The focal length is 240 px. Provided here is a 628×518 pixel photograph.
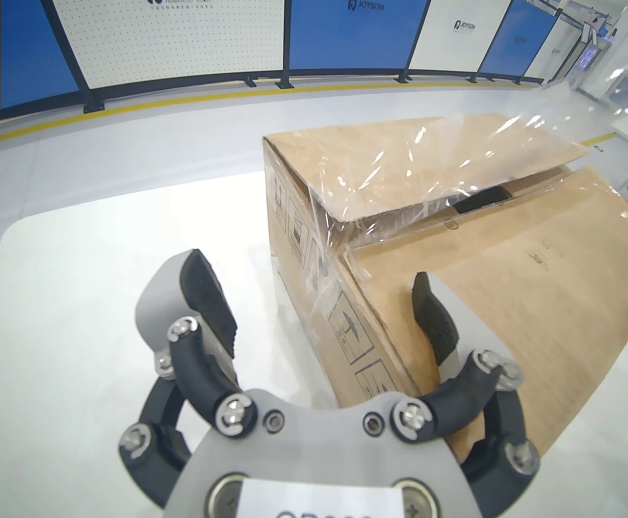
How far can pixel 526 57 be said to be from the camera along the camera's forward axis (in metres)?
3.168

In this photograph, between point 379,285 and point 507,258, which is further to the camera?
point 507,258

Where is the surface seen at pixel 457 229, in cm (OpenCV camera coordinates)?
(9.1, -1.9, 15.5)

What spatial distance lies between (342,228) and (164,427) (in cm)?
10.7

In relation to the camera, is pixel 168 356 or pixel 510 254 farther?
pixel 510 254

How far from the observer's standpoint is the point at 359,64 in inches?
91.40

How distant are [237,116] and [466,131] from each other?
6.210ft

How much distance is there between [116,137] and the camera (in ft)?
4.521

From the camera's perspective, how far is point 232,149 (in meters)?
1.457

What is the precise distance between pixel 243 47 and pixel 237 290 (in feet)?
7.580

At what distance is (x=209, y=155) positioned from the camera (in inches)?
54.88

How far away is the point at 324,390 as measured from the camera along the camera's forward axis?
0.231m

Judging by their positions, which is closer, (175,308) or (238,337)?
(175,308)

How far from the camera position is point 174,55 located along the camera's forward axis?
5.139ft

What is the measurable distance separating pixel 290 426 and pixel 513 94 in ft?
15.929

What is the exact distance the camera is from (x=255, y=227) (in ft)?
1.093

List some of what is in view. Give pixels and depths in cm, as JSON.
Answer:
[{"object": "box", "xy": [431, 206], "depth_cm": 14.5}, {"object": "bench", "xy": [98, 255], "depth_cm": 27.4}]

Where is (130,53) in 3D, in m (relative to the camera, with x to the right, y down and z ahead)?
(-1.278, -1.376, 1.421)
